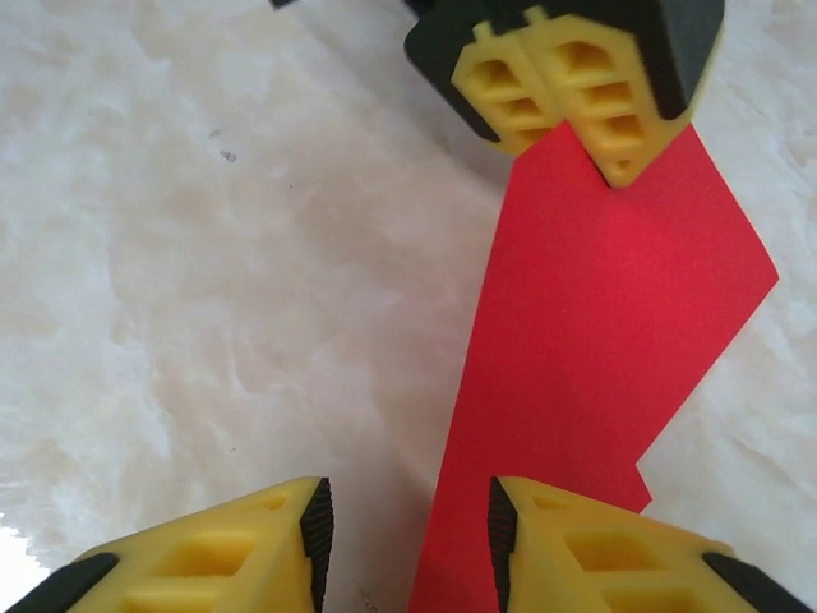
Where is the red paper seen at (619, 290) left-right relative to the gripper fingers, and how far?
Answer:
5.7cm right.
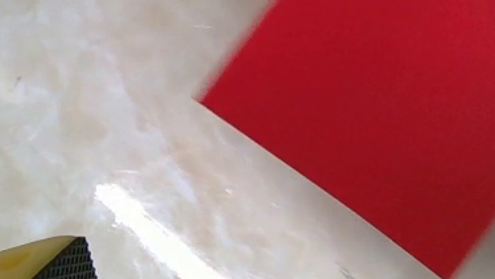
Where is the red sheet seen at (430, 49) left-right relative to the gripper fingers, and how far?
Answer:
3.6cm right.
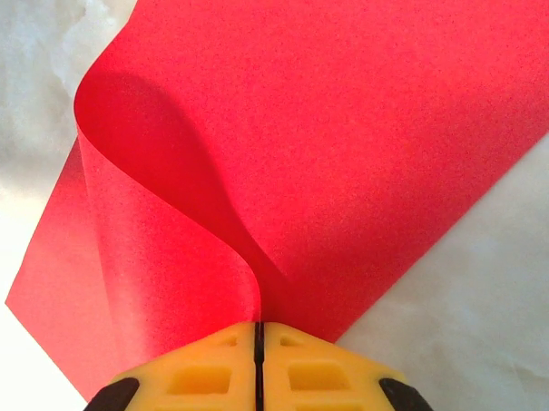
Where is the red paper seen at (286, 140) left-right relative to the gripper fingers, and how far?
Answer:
0.6cm right.
